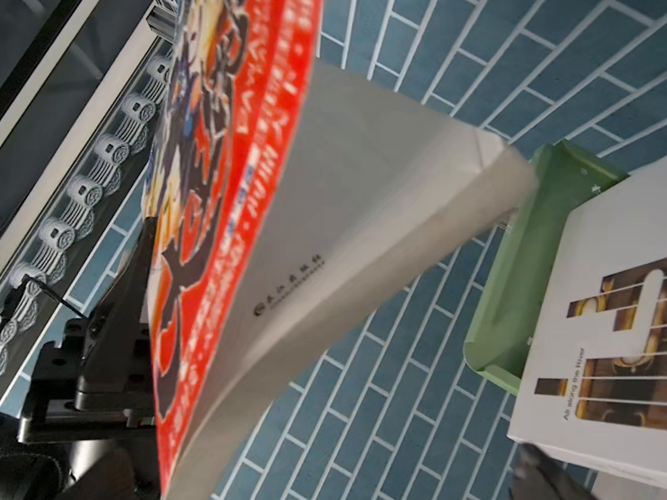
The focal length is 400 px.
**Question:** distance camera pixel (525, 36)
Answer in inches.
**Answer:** roughly 15.2 inches

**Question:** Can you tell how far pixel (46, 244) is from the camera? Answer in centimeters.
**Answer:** roughly 63.9 centimeters

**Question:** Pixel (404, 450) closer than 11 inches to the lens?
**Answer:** no

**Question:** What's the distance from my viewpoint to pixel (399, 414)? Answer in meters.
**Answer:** roughly 0.653 meters

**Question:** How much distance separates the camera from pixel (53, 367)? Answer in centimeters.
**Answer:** roughly 19.4 centimeters

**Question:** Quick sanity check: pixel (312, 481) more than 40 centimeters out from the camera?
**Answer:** yes

